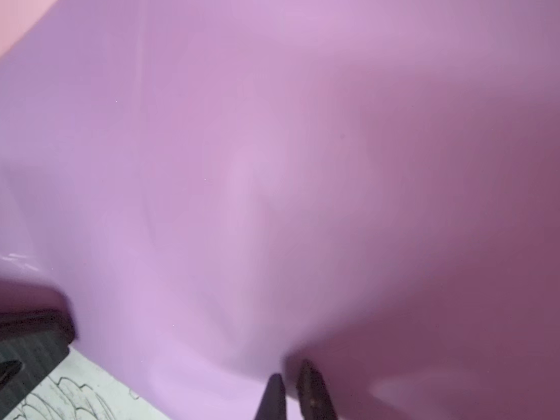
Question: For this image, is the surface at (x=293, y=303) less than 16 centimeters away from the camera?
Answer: yes

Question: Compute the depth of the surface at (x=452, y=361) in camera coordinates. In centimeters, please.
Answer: 8.5 centimeters

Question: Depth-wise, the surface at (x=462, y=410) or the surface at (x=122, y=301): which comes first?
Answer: the surface at (x=462, y=410)

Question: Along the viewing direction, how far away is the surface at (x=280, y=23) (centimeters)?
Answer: 6.0 centimeters

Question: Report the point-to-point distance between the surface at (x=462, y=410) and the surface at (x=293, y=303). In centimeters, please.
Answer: 5.0 centimeters

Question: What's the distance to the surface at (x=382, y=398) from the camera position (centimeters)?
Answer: 9.5 centimeters

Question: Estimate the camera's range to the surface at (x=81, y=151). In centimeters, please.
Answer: 8.9 centimeters

